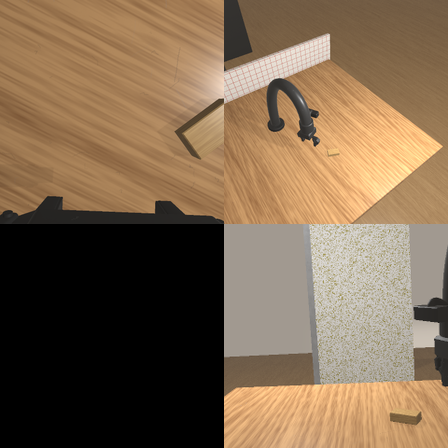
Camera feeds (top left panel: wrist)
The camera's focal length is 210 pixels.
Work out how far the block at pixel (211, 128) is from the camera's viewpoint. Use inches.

about 7.9 inches

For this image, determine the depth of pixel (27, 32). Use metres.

about 0.196 metres

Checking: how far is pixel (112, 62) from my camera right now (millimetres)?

about 206 millimetres

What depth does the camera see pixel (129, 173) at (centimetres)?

about 21.1 centimetres

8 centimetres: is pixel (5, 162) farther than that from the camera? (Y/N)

Y

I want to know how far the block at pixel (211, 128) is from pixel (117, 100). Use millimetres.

about 90 millimetres

